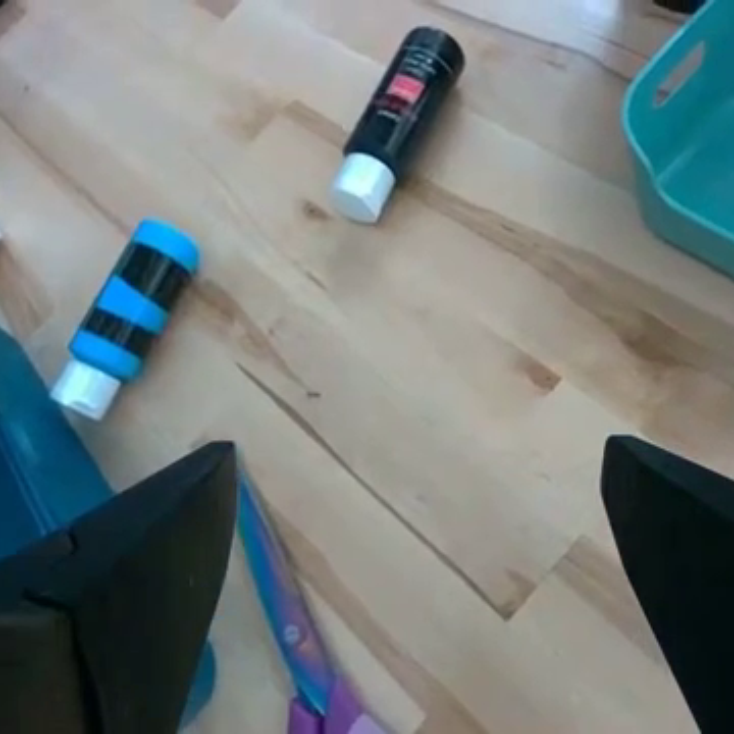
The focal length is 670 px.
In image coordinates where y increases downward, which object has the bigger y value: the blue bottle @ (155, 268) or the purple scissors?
The purple scissors.
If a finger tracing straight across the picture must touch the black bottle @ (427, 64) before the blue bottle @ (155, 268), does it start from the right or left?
Right.
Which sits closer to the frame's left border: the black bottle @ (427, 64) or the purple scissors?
The purple scissors.
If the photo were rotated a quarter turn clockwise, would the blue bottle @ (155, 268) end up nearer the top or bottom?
Top.
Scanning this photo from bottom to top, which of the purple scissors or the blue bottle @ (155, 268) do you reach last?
The blue bottle.
